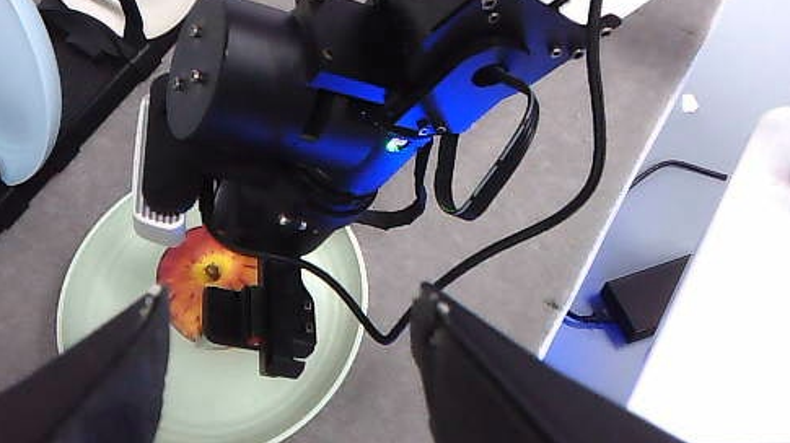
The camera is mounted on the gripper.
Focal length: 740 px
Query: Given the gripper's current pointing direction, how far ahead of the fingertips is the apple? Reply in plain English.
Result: Around 29.4 centimeters forward.
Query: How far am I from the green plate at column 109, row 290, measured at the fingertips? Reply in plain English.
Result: Estimated at 39.5 centimeters.
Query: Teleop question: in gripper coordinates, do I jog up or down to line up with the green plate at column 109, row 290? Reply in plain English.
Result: You'd move down.
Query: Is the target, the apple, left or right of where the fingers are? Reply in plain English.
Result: I'd say left.
